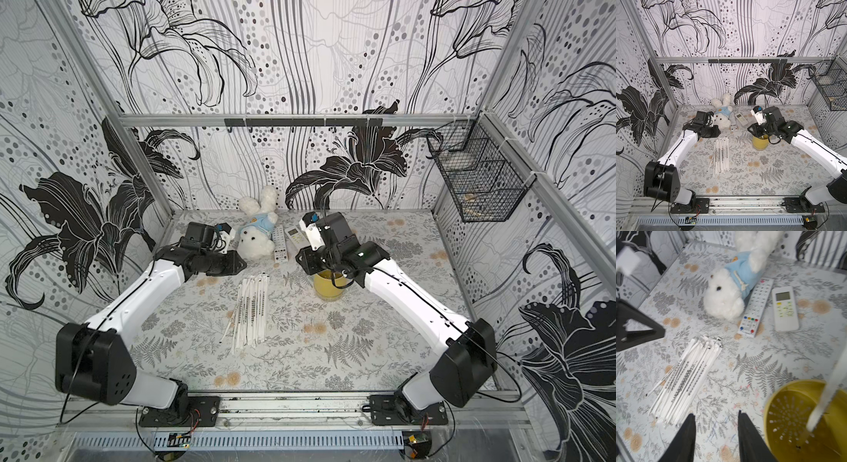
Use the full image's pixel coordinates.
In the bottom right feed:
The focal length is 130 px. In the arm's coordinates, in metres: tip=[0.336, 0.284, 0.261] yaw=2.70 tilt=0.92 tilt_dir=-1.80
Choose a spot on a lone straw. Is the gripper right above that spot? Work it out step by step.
Lone straw: at (837, 374)
Spot straight below the gripper: (745, 413)
Gap right in the image ≈ 0.114 m
Gap up in the image ≈ 0.038 m
Image right, in the arm's axes = (cos(yaw), sin(yaw)) = (cos(2.70), sin(2.70)) = (-0.904, 0.427)
Image up, in the arm's axes = (-sin(yaw), cos(yaw)) = (-0.427, -0.904)
Move = gap right · image right + gap up · image up = 0.114 · (-0.904, 0.427) + 0.038 · (-0.427, -0.904) = (-0.119, 0.014) m
Goal = tip + move = (0.336, 0.284) + (-0.119, 0.014) = (0.217, 0.298) m
Length of the move = √((-0.119)² + 0.014²) = 0.120 m
Lined up (within 0.02 m)? 0.120 ≥ 0.02, so no
